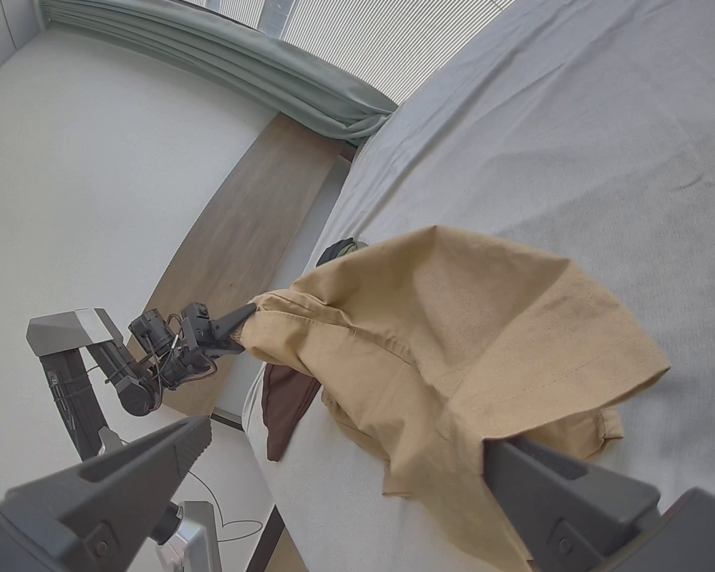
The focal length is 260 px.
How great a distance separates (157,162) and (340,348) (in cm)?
122.5

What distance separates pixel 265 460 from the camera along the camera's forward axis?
0.51 m

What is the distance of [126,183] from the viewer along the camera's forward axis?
82.1cm

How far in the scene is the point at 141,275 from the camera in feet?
2.62

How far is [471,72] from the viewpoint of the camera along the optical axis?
0.55 metres

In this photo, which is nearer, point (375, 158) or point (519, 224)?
point (519, 224)

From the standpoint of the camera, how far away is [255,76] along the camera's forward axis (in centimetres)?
100.1

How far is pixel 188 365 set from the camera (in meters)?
0.33

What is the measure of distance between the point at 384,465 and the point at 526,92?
56.7 cm

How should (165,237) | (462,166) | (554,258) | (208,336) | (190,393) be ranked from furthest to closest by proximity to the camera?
1. (165,237)
2. (190,393)
3. (462,166)
4. (208,336)
5. (554,258)

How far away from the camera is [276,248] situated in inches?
41.30

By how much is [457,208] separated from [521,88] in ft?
0.84

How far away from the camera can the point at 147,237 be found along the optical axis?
0.84 m

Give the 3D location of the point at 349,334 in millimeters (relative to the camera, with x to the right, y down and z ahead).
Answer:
(-9, 57, 305)

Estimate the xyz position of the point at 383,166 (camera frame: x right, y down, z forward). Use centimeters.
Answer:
(8.7, -38.4, 80.6)

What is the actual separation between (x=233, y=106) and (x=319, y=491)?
1.60 m

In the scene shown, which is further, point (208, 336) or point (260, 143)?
point (260, 143)

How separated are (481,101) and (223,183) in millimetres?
1001

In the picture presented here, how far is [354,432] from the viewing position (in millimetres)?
321

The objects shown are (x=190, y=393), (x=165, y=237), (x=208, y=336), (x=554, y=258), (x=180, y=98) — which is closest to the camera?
(x=554, y=258)

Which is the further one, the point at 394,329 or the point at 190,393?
the point at 190,393

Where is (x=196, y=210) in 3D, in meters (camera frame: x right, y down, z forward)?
(-0.669, -0.319, 0.954)

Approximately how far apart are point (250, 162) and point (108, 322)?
0.99 m
